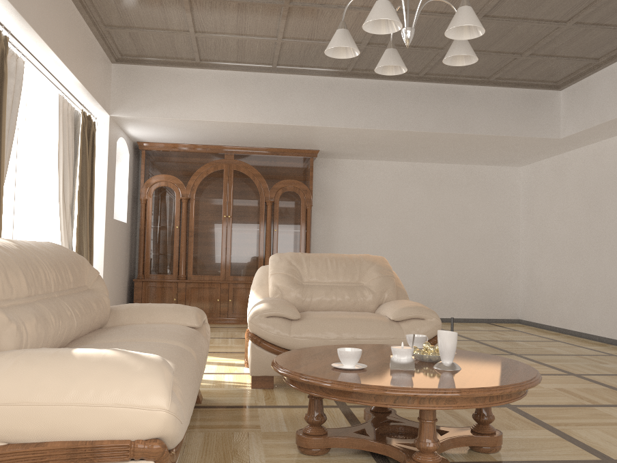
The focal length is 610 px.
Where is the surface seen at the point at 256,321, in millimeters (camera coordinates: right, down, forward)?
(-336, 578, 3896)

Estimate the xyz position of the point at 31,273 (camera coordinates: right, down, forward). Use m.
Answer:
(-1.07, 0.16, 2.34)

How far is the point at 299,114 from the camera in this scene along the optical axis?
21.6 ft

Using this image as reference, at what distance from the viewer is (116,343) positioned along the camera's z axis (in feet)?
8.03

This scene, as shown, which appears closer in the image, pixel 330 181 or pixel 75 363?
pixel 75 363

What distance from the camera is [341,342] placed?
12.9 ft

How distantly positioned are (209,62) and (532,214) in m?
4.99

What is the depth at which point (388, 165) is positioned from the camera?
28.6 feet

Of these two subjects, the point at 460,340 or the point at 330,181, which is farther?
the point at 330,181

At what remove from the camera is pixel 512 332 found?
301 inches

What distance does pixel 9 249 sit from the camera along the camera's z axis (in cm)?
234

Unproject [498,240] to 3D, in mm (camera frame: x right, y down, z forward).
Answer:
(2786, 135, 8869)

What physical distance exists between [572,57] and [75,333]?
5.37 m

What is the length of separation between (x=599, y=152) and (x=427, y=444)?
5832 mm

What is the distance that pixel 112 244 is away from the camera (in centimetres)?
670

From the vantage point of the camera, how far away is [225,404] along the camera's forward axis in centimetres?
346

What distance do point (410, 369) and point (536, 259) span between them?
653 cm

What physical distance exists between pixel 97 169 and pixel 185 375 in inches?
183

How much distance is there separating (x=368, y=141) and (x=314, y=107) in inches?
39.7

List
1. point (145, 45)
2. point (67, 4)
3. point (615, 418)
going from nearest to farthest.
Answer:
point (615, 418) → point (67, 4) → point (145, 45)

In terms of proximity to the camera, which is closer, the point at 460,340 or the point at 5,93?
the point at 5,93

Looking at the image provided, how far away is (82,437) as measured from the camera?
155 centimetres

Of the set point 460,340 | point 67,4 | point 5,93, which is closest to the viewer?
point 5,93
